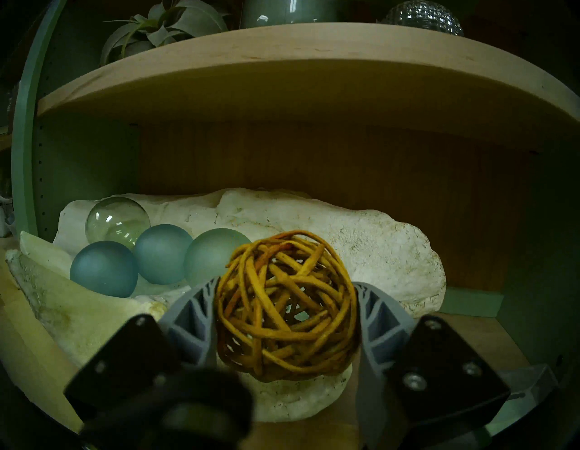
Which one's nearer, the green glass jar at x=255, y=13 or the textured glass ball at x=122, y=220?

the green glass jar

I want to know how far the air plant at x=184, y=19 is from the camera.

20.4 centimeters

